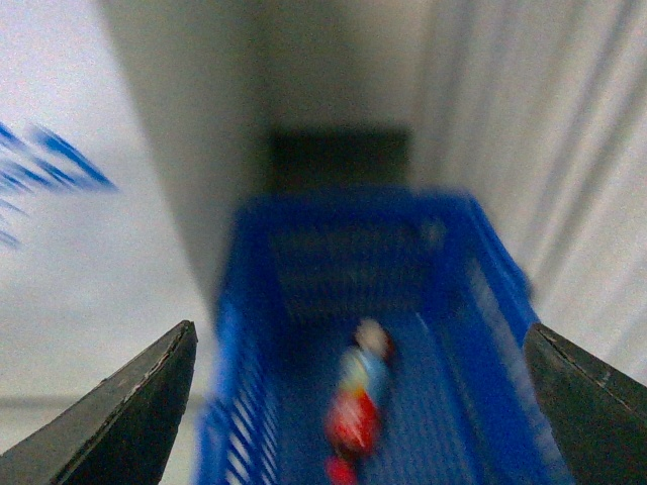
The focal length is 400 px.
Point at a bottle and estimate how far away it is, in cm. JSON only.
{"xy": [354, 418], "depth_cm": 51.3}
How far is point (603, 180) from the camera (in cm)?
31.9
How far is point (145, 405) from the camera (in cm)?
7.5
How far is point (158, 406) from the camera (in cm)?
7.9
